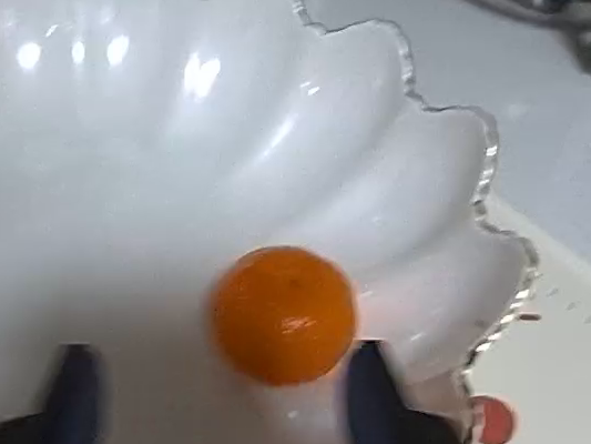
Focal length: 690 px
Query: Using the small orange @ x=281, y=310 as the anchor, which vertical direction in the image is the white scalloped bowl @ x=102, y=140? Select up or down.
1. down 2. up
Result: 2.
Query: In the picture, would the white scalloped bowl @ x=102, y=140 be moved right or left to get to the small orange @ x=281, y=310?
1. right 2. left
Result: 1.
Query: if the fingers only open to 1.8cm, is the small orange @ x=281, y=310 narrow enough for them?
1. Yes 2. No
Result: 2.
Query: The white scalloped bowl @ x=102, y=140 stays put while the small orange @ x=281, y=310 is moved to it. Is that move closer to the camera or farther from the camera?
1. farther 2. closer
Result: 1.
